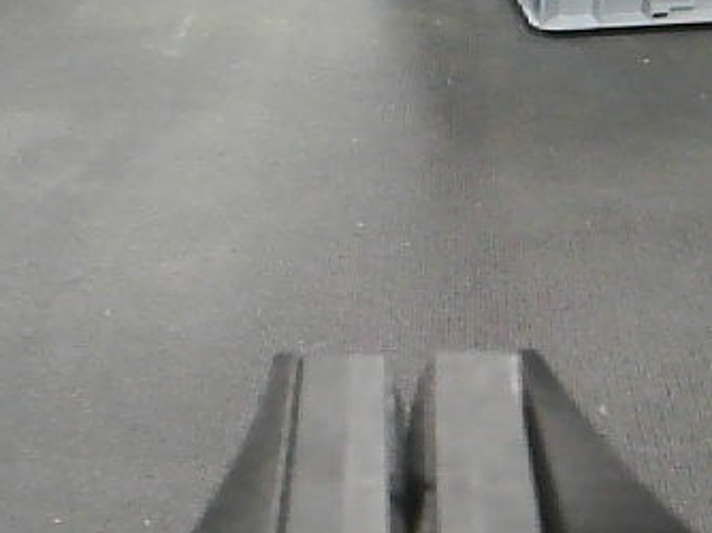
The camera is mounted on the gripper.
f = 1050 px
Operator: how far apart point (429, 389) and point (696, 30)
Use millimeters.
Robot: Roughly 730 mm in a straight line.
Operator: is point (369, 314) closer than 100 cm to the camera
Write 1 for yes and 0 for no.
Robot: 1
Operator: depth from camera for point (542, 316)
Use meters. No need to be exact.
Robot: Depth: 0.49 m.
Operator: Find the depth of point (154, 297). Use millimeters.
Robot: 515 mm or so.
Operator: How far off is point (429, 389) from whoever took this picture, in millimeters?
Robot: 101 mm, roughly.
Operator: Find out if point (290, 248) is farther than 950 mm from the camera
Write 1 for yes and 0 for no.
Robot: 0
